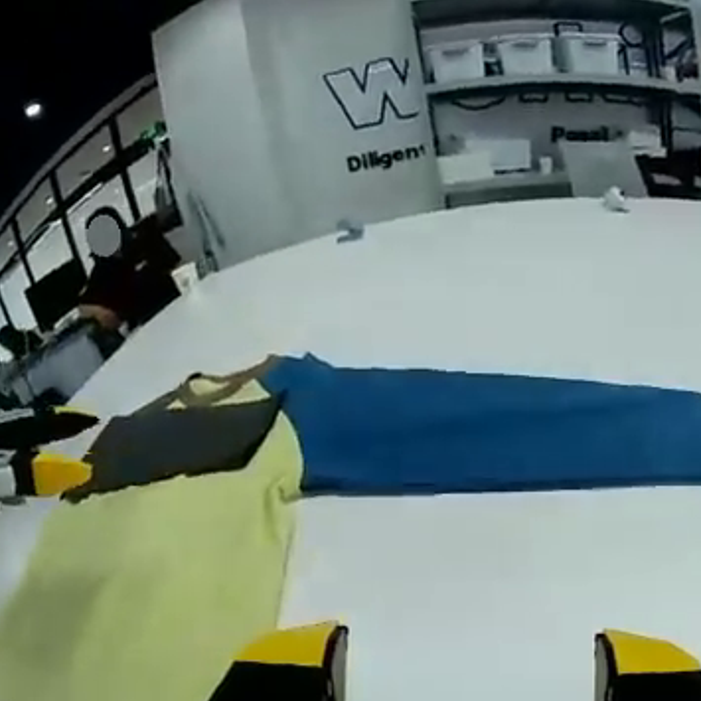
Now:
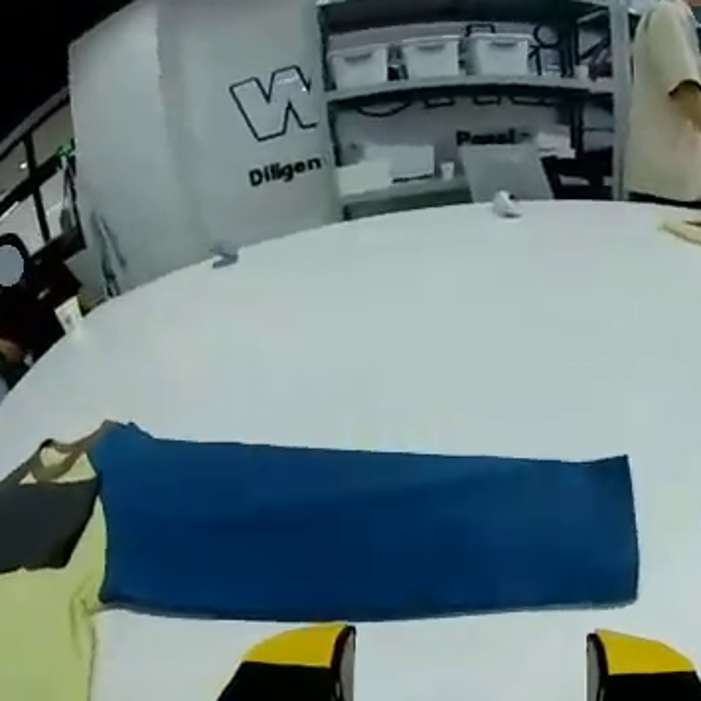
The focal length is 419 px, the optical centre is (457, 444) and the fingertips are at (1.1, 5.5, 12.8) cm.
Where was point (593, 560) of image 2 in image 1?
out of view
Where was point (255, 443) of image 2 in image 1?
[445, 370]
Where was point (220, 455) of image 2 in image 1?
[409, 379]
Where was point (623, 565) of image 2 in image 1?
out of view
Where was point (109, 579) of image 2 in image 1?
[308, 473]
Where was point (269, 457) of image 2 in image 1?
[454, 380]
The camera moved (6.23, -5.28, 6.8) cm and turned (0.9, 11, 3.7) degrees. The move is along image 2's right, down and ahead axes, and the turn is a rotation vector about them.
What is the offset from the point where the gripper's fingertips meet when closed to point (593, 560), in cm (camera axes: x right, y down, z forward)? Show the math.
Same point in image 1: out of view, so can't triangulate
Estimated depth ≈ 18.9 cm
Right of the camera ≈ 6.6 cm
Down from the camera ≈ 5.6 cm
From the fingertips = (right, down, depth) - fingertips = (6.6, 5.6, 18.9) - (1.1, 5.5, 12.8) = (5.5, 0.1, 6.1) cm
If I closed now, would that point be between the fingertips? no
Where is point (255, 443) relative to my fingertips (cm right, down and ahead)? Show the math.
Same point in image 1: (445, 370)
Lens distortion: too large to triangulate
Estimated depth ≈ 27.8 cm
Right of the camera ≈ -14.6 cm
Down from the camera ≈ -0.1 cm
From the fingertips = (right, down, depth) - fingertips = (-14.6, -0.1, 27.8) - (1.1, 5.5, 12.8) = (-15.7, -5.6, 15.0) cm
If I closed now, would that point be between the fingertips? no
